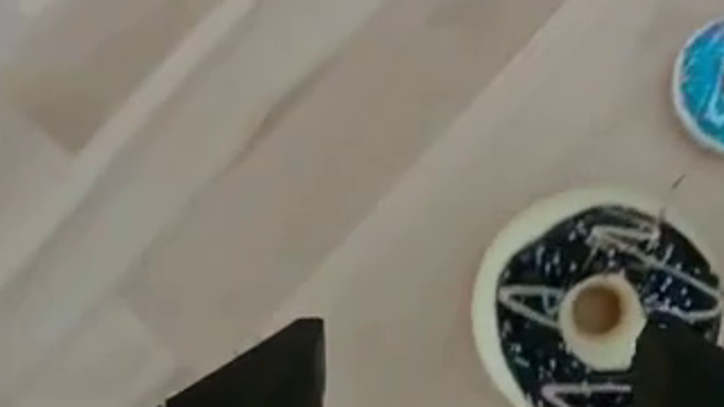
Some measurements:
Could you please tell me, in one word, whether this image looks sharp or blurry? Blurry
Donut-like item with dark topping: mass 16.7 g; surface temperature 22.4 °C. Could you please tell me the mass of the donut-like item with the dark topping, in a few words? 16.7 g
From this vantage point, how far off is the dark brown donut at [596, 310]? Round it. It's roughly 24 centimetres from the lens.
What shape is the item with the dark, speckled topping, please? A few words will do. A round ring
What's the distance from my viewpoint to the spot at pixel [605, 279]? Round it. Estimated at 23 centimetres.
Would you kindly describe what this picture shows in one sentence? A gripper's dark fingers are seen above a pale wood-look surface, near a donut-like item with dark, speckled icing and light squiggles, with part of a blue-topped item at the right edge.
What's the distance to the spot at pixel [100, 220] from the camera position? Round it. The spot at pixel [100, 220] sits about 26 centimetres away.
